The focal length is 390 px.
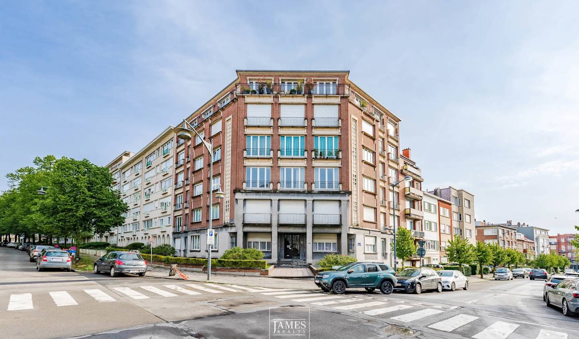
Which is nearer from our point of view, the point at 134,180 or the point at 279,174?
the point at 279,174

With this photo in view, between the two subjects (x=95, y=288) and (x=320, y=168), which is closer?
(x=95, y=288)

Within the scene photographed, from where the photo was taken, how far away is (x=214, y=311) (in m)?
11.0

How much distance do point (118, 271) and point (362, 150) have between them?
81.1ft

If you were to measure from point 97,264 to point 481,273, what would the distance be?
4470 cm

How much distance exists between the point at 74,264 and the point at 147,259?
23.4 ft

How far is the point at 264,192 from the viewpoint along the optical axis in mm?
34938

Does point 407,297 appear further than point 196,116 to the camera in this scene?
No

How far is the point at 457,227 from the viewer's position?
67.2 meters

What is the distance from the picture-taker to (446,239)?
61406 millimetres

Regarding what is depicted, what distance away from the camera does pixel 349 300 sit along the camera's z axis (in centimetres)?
1544

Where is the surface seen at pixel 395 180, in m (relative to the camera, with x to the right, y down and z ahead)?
(12.76, 1.31, 47.50)

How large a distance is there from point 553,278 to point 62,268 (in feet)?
105

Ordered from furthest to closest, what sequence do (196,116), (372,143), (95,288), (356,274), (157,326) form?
1. (196,116)
2. (372,143)
3. (356,274)
4. (95,288)
5. (157,326)

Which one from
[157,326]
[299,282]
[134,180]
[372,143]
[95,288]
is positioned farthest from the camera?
[134,180]

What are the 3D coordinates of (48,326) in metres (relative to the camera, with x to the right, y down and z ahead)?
(-5.27, 3.42, 8.61)

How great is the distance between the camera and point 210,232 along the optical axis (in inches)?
851

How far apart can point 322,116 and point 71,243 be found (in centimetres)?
6116

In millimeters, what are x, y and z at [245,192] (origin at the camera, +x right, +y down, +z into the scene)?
(-3906, 2033, 35000)

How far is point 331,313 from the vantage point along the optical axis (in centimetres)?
1149

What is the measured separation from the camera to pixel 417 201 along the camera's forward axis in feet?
176

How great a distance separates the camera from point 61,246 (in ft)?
187

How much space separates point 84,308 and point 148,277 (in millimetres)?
12070
